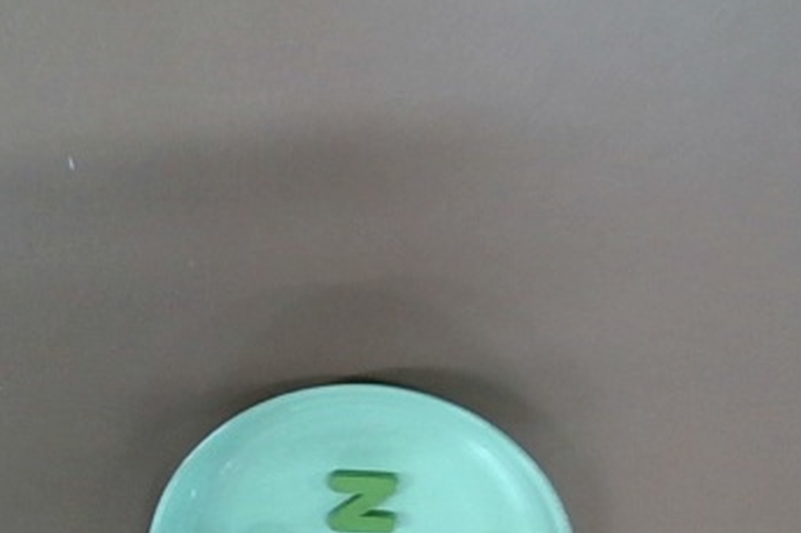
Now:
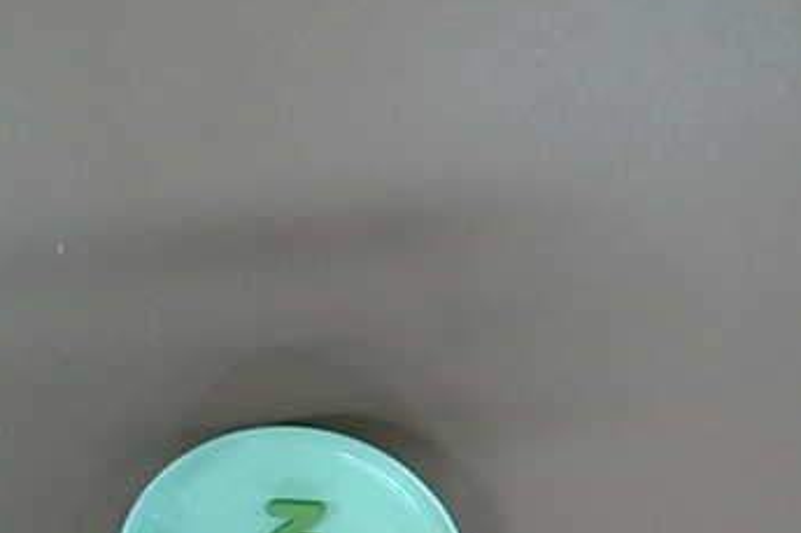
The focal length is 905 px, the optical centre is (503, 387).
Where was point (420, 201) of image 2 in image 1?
[521, 102]
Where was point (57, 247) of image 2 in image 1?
[66, 162]
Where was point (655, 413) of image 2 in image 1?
[797, 366]
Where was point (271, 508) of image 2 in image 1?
[333, 481]
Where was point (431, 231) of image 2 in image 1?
[534, 141]
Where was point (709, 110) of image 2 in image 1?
out of view
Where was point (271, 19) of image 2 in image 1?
out of view
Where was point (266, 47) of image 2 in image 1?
out of view
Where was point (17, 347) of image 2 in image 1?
[21, 288]
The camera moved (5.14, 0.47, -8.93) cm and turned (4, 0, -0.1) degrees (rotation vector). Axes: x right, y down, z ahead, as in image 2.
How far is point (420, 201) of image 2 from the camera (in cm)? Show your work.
Match in image 1: (521, 102)
Lens distortion: small
Corrected for the turn = (521, 102) rotated by (-4, 0, 0.1) degrees = (521, 170)
Shift in x = 521 - 420 = 101 px
Pixels from centre = 521 - 503 = 18 px
Depth = (focal length · move right - pixels from centre · move ahead) / shift = (905 · 5.14 - 18 · (-8.93)) / 101 = (4651.7 - (-160.74)) / 101 = 4812.44 / 101 = 47.6 cm
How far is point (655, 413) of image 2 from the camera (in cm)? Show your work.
Match in image 1: (797, 366)
Lens distortion: small
Corrected for the turn = (797, 366) rotated by (-4, 0, 0.1) degrees = (797, 430)
Shift in x = 797 - 655 = 142 px
Pixels from centre = 797 - 503 = 294 px
Depth = (focal length · move right - pixels from centre · move ahead) / shift = (905 · 5.14 - 294 · (-8.93)) / 142 = (4651.7 - (-2625.42)) / 142 = 7277.12 / 142 = 51.2 cm
